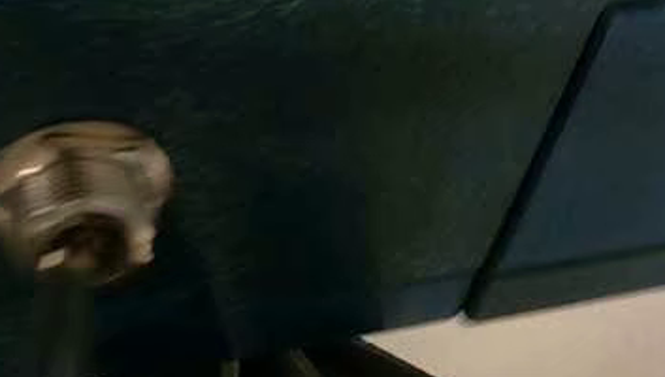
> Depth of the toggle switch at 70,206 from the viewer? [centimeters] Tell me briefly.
Looks like 6.6cm.
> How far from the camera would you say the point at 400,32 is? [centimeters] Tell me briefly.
7.4cm or so.
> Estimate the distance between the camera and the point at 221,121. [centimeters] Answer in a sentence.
That's 7.3cm.
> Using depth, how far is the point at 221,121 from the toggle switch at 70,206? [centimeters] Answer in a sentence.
That's roughly 1.6cm.
